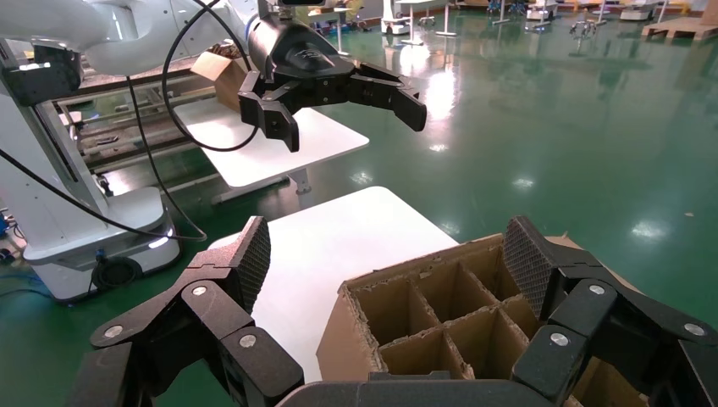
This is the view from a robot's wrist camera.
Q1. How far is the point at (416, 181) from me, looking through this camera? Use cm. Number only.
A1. 234

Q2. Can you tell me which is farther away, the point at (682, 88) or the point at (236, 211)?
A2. point at (682, 88)

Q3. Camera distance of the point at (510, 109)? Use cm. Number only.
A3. 318

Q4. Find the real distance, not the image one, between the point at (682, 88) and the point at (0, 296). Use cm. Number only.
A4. 513

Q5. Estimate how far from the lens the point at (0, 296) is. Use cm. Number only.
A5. 175

